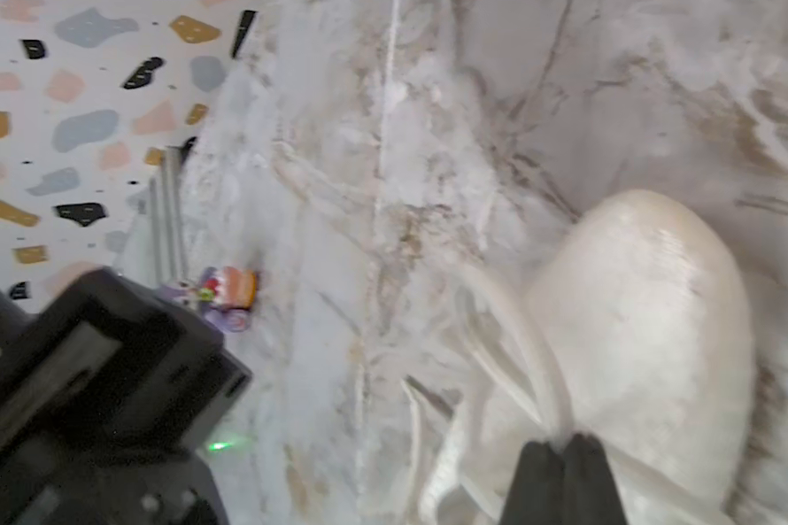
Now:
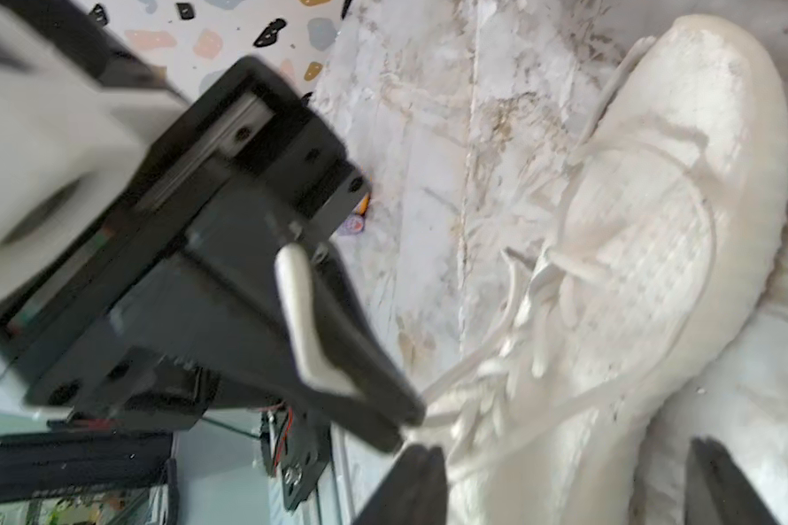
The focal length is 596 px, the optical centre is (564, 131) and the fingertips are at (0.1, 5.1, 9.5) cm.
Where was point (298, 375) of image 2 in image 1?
out of view
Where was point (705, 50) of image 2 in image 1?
[662, 256]
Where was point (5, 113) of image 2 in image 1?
out of view
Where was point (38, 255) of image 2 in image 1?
out of view
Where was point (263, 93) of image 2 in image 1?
[105, 320]
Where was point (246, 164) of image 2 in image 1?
[79, 430]
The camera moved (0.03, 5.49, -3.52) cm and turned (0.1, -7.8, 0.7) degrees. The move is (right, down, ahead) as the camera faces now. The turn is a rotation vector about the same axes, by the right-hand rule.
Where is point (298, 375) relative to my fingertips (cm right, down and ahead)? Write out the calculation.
In image 1: out of view, so can't triangulate
Depth by eye ≈ 15.8 cm
Right of the camera ≈ -7.1 cm
Down from the camera ≈ 6.0 cm
From the fingertips = (right, down, depth) - fingertips = (-7.1, 6.0, 15.8) - (0.1, 5.1, 9.5) = (-7.2, 0.9, 6.3) cm
Would closing now pinch that exact spot? no
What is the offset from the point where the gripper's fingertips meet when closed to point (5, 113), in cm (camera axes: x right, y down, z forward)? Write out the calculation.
In image 1: out of view, so can't triangulate
Depth by eye ≈ 9.5 cm
Right of the camera = (x - centre x) · depth / focal length = (5 - 564) · 9.5 / 596 = -8.9 cm
Down from the camera = (y - centre y) · depth / focal length = (113 - 131) · 9.5 / 596 = -0.3 cm
From the fingertips = (right, down, depth) - fingertips = (-8.9, -0.3, 9.5) - (0.1, 5.1, 9.5) = (-9.0, -5.4, 0.0) cm
Would closing now pinch that exact spot? no
